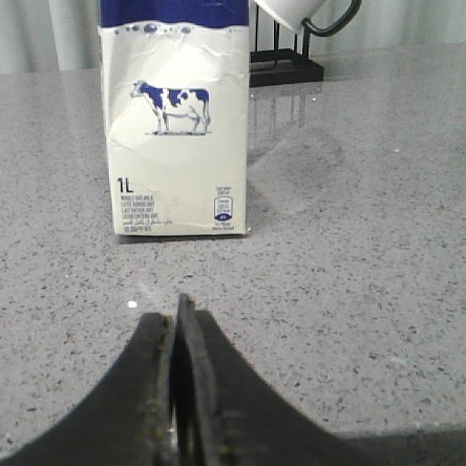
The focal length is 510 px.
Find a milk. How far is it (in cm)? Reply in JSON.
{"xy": [175, 57], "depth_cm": 24.5}
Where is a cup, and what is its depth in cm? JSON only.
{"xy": [294, 18], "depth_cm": 54.1}
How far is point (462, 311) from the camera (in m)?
0.223
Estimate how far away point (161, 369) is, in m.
0.090
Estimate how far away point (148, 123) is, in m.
0.259
